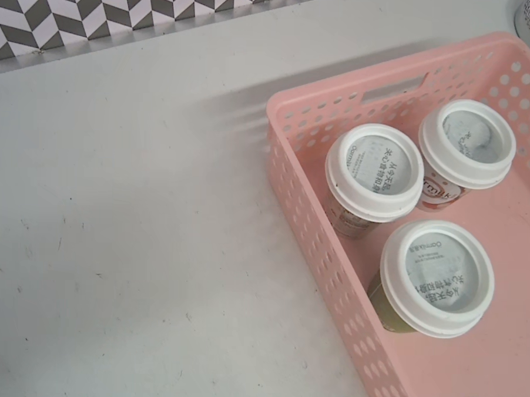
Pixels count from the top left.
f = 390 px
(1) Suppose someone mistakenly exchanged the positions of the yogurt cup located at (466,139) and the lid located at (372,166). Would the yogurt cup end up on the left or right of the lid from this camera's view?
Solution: left
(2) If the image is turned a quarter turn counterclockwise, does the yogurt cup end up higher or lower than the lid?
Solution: higher
